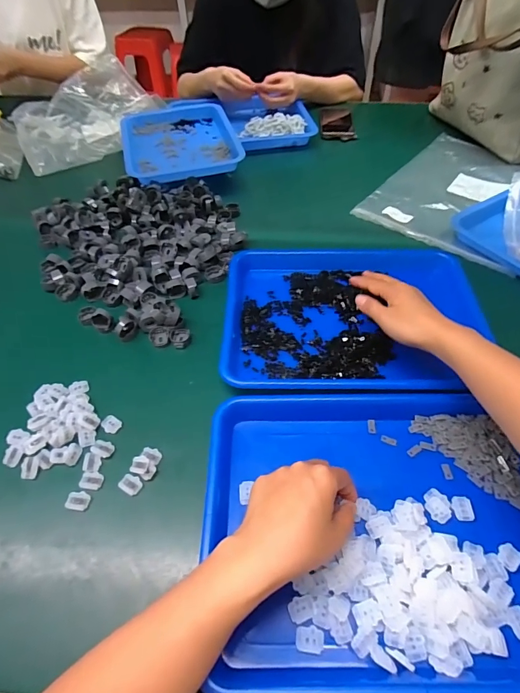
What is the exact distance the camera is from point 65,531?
36.3cm

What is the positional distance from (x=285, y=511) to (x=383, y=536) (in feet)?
0.36

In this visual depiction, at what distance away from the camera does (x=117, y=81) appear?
942 mm

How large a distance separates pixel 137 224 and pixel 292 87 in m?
0.52

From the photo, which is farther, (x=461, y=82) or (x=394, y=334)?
(x=461, y=82)

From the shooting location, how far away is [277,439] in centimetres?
42.3

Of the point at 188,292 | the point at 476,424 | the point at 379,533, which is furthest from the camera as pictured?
the point at 188,292

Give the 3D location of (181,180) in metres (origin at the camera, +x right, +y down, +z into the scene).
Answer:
(-0.146, -0.310, 0.724)

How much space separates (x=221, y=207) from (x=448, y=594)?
0.61 meters

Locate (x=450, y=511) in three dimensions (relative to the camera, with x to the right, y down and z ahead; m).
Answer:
(0.175, 0.152, 0.358)

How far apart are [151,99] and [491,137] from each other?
755 mm

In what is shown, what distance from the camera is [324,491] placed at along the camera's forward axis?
301 millimetres

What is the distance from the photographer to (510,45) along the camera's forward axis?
2.222ft

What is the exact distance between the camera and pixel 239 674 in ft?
0.95

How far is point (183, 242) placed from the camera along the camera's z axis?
0.60 meters

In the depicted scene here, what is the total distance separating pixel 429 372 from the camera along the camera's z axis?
0.45 m

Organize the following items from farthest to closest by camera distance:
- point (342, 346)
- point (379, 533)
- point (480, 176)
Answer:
point (480, 176), point (342, 346), point (379, 533)

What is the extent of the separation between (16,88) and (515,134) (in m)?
1.20

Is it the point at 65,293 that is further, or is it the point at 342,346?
the point at 65,293

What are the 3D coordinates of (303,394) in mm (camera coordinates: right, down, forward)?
(49, 55, 443)

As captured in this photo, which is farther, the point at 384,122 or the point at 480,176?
the point at 384,122

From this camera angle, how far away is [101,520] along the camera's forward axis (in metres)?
0.37

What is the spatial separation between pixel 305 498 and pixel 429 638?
5.68 inches
